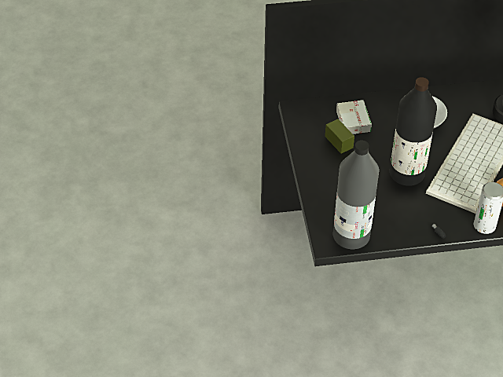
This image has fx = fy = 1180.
Input: camera to the box located at column 354, row 116 distance pls
[1] 3.0 meters
[2] 1.4 meters
Output: 1
Input: How far is the bottle located at column 413, row 135 from me, looking through this camera?
[1] 2.7 meters
[2] 0.8 meters
[3] 1.8 meters
[4] 1.2 meters
Output: 1
Input: i need the depth for the can located at column 489, row 207
[1] 5.5 meters
[2] 2.7 meters
[3] 1.3 meters
Output: 2
Input: the depth at the spot at pixel column 341, row 189?
[1] 1.4 meters
[2] 2.6 meters
Output: 2
Input: Along the viewing direction, how far away is the keyboard located at column 470, row 164?
[1] 1.9 meters
[2] 2.9 meters
Output: 2
Input: Measure how far the keyboard located at column 470, row 164 and the can located at column 489, row 207 are from each other.
[1] 0.2 meters
[2] 0.1 meters
Output: 1
Input: How much distance separates the camera from the spot at pixel column 493, row 216?
[1] 1.0 meters
[2] 2.7 meters
[3] 1.7 meters
Output: 2
Input: From this vantage point, how far off is the spot at pixel column 467, row 126?
[1] 3.0 meters
[2] 6.1 meters
Output: 1
